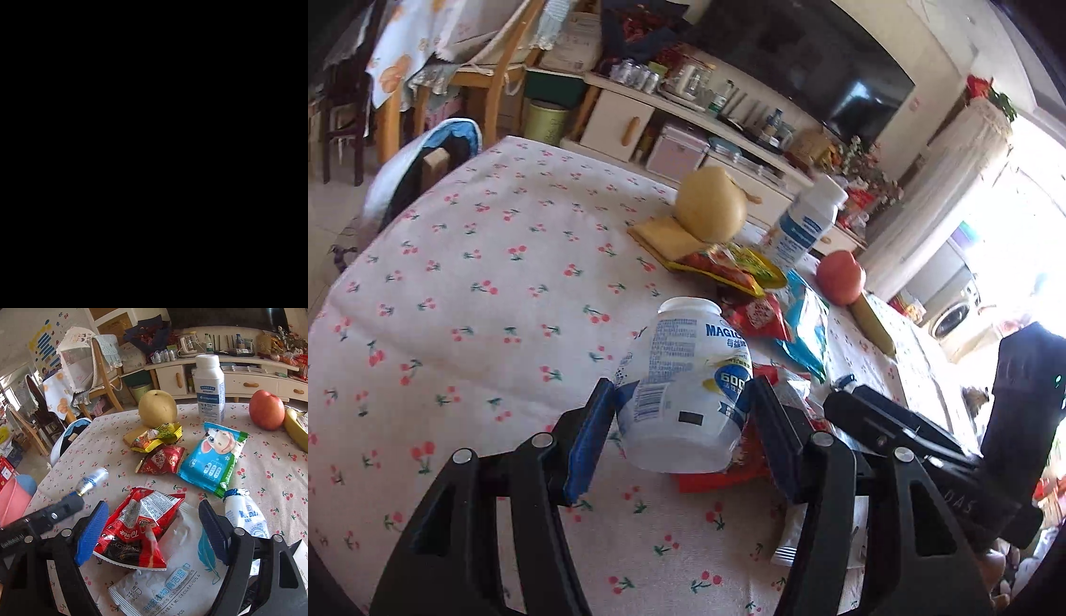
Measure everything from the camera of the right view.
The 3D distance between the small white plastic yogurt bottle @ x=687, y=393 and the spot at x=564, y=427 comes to 45 mm.
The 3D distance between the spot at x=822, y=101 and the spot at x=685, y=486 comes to 1750 mm.
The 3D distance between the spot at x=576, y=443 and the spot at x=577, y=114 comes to 1414 mm.
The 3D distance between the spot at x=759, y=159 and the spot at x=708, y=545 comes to 1508 mm.
